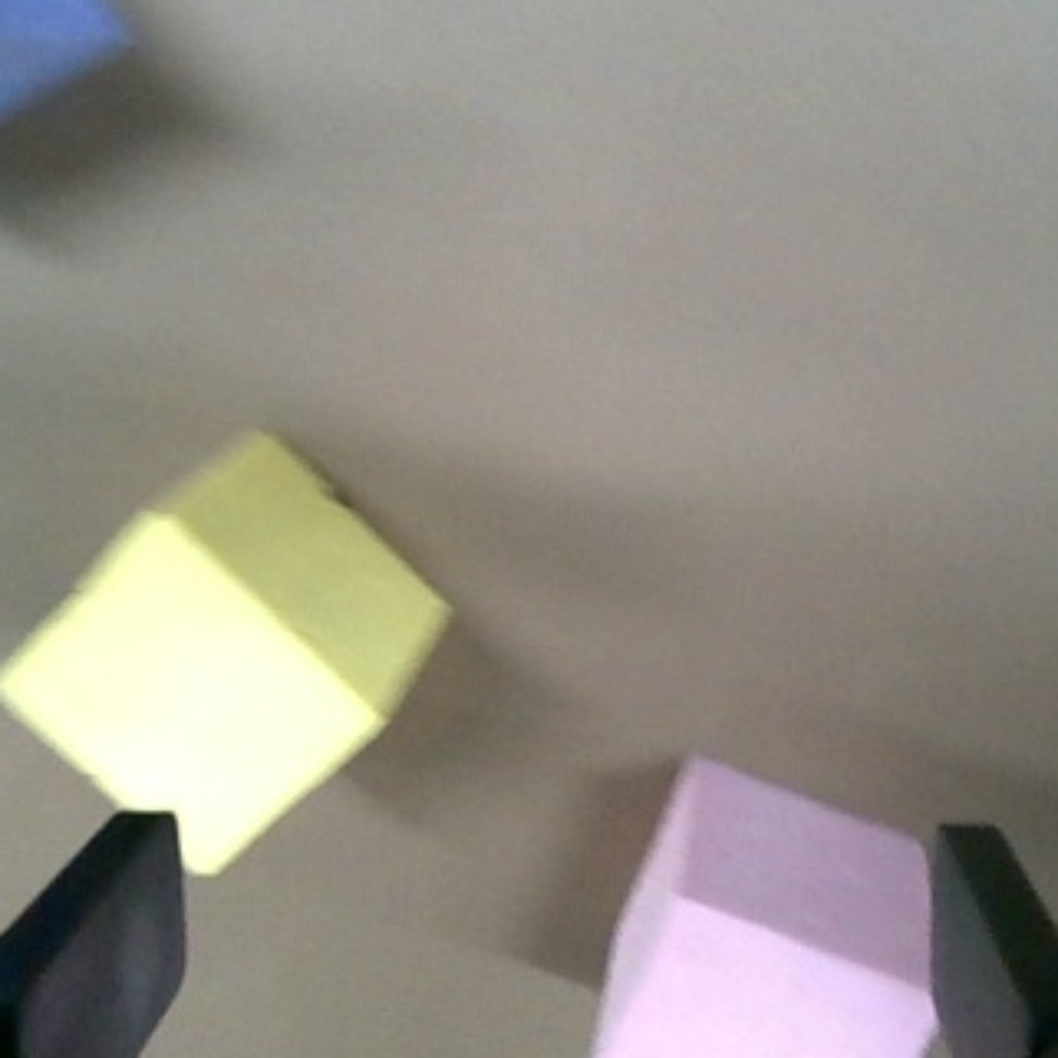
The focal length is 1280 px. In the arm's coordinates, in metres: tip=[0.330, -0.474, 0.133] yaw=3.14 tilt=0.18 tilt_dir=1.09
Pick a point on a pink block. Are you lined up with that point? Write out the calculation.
Pink block: at (769, 983)
Going straight down, the gripper lands at: (645, 523)
Offset right in the image: about 0.029 m
Offset up in the image: about -0.079 m
Image right, in the arm's axes = (cos(yaw), sin(yaw)) = (cos(3.14), sin(3.14)) = (-1.000, 0.002)
Image up, in the arm's axes = (-sin(yaw), cos(yaw)) = (-0.002, -1.000)
Move = offset right * image right + offset up * image up = 0.029 * (-1.000, 0.002) + (-0.079) * (-0.002, -1.000) = (-0.029, 0.079) m
Target = tip + move = (0.330, -0.474) + (-0.029, 0.079) = (0.301, -0.395) m
Distance to move = sqrt((-0.029)^2 + 0.079^2) = 0.084 m
Lined up (within 0.02 m)? 0.084 >= 0.02, so no
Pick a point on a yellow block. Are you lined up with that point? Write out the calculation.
Yellow block: at (219, 654)
Going straight down, the gripper lands at: (645, 523)
Offset right in the image: about -0.082 m
Offset up in the image: about -0.009 m
Image right, in the arm's axes = (cos(yaw), sin(yaw)) = (cos(3.14), sin(3.14)) = (-1.000, 0.002)
Image up, in the arm's axes = (-sin(yaw), cos(yaw)) = (-0.002, -1.000)
Move = offset right * image right + offset up * image up = -0.082 * (-1.000, 0.002) + (-0.009) * (-0.002, -1.000) = (0.082, 0.009) m
Target = tip + move = (0.330, -0.474) + (0.082, 0.009) = (0.412, -0.465) m
Distance to move = sqrt(0.082^2 + 0.009^2) = 0.082 m
Lined up (within 0.02 m)? 0.082 >= 0.02, so no
